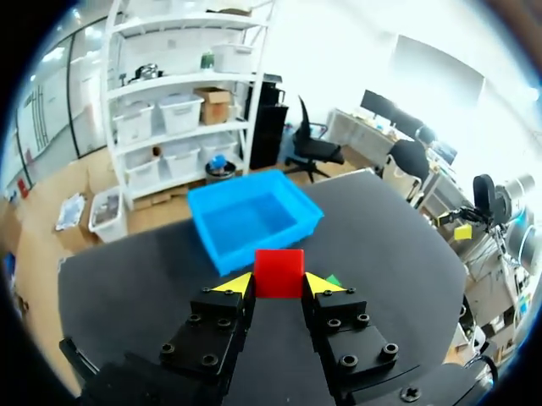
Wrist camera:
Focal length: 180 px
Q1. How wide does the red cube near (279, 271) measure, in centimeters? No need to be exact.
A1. Roughly 3 cm.

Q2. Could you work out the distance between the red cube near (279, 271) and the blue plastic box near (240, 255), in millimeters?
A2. Roughly 167 mm.

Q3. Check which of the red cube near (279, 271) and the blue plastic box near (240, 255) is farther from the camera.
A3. The blue plastic box.

